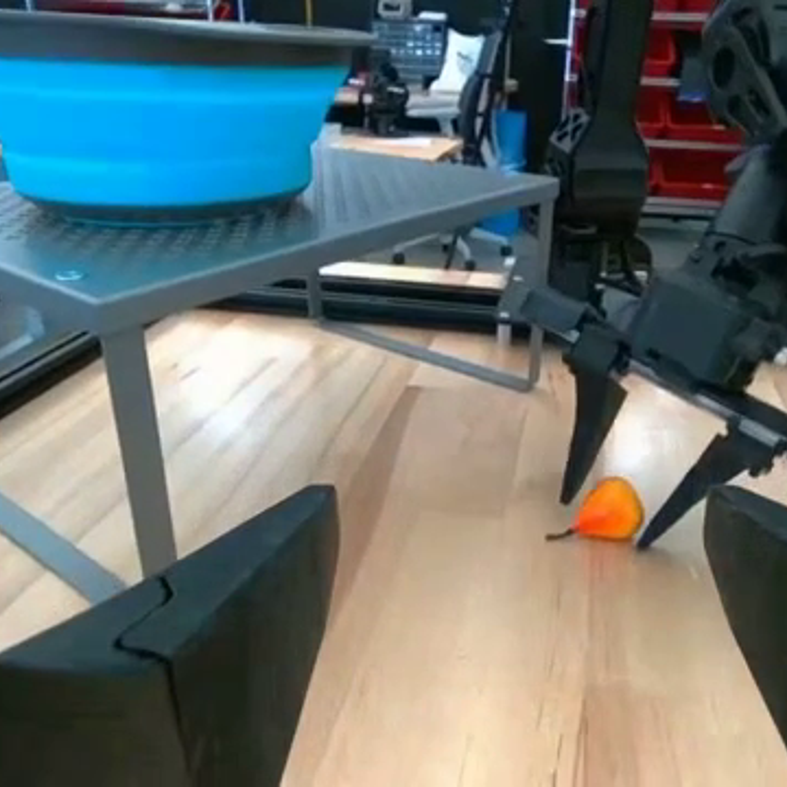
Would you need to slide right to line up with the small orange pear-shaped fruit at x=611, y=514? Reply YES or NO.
YES.
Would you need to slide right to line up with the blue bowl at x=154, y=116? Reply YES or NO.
NO.
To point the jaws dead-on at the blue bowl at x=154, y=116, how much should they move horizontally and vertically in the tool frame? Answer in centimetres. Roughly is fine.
Left by 13 cm / up by 7 cm.
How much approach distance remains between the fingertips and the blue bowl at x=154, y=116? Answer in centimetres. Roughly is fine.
20 cm.
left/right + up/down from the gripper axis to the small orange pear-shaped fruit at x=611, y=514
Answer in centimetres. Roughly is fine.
Right by 7 cm / down by 12 cm.
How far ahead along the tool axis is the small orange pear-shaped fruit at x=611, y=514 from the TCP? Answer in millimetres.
227 mm.
